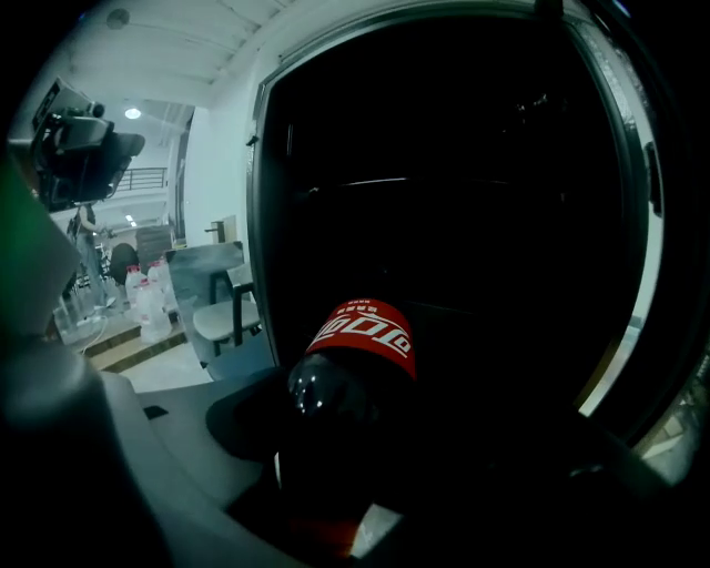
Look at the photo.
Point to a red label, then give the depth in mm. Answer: column 361, row 328, 84 millimetres
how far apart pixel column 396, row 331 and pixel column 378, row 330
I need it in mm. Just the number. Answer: 13
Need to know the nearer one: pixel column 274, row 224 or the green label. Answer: not in frame
